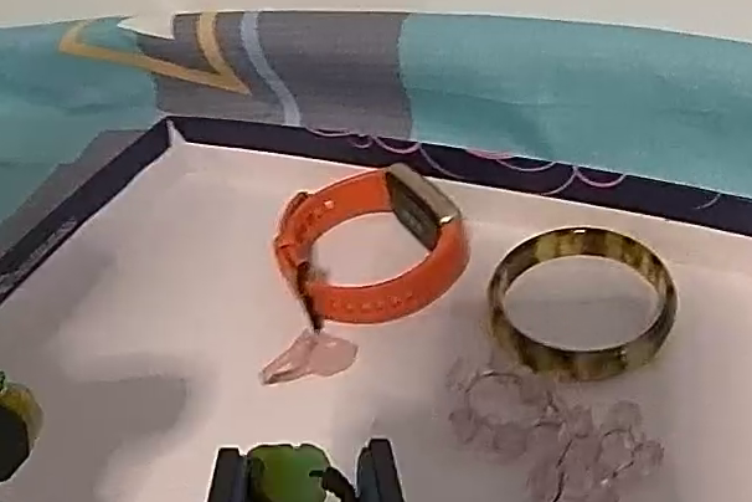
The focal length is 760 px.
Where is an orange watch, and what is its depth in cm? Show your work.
Location: (392, 189)
Edges: (286, 278), (460, 217)
Span in the image = sqrt((460 - 286)**2 + (278 - 217)**2) = 184 px
Real span ~ 6.2 cm
Distance from the camera = focal length * real span / span in the image = 760 * 6.2 / 184 = 25.6 cm
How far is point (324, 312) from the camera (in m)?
0.256
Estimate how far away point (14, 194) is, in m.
0.394
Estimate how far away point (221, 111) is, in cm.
42.6
